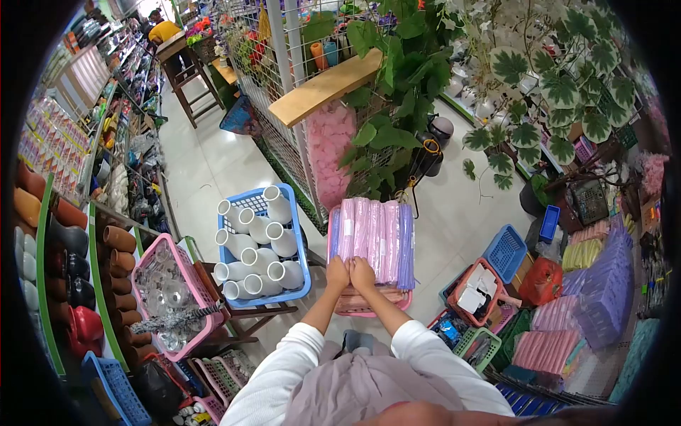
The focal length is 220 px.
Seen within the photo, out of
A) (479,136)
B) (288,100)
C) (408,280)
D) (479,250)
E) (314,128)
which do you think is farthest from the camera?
(479,250)

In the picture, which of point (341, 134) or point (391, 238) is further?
point (391, 238)

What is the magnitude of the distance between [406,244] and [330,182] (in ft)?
1.135

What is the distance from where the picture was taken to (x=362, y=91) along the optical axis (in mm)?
502

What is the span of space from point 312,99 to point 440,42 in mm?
365

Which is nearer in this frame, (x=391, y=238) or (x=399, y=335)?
(x=399, y=335)

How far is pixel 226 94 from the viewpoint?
1564 millimetres

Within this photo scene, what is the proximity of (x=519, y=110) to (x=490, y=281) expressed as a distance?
1.204 meters

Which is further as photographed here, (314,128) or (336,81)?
(314,128)

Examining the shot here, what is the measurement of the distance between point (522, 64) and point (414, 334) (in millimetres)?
539

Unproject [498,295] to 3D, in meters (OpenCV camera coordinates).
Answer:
(1.050, 0.581, 1.138)

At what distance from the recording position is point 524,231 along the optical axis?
1.539 meters

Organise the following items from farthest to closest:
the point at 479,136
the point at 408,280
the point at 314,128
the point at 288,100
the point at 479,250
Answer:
the point at 479,250 → the point at 408,280 → the point at 314,128 → the point at 288,100 → the point at 479,136

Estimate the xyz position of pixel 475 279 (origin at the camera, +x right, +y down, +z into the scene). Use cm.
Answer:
(84.5, 44.4, 117.6)

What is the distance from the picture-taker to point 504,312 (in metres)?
1.230

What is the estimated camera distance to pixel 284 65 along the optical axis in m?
0.393

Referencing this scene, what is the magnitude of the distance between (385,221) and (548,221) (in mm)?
1655

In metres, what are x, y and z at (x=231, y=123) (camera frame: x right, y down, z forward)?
(-0.707, -0.544, 1.133)

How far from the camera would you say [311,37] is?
1.233 feet

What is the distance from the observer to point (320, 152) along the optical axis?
65.0cm

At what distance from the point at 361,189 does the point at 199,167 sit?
174.1 centimetres

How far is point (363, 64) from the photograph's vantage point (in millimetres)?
469

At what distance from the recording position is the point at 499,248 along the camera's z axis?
4.456 ft
